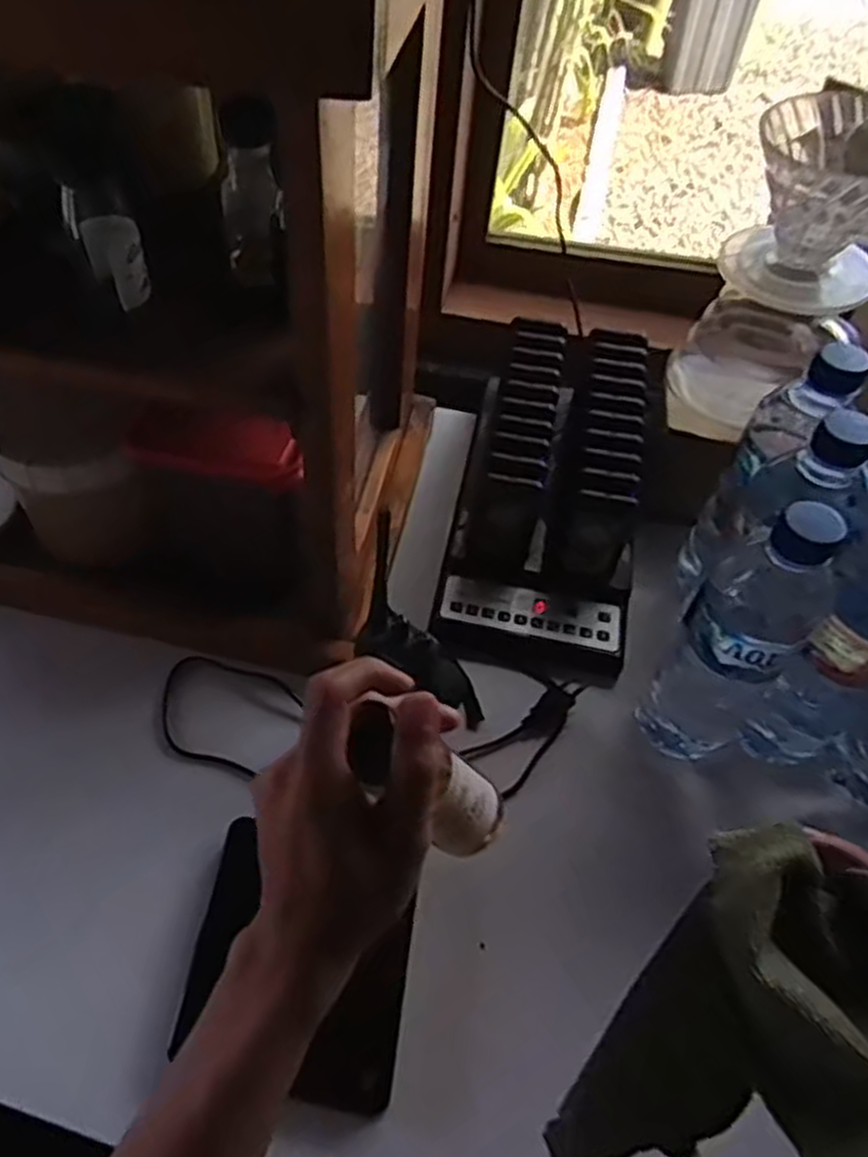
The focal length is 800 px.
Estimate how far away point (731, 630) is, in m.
0.470
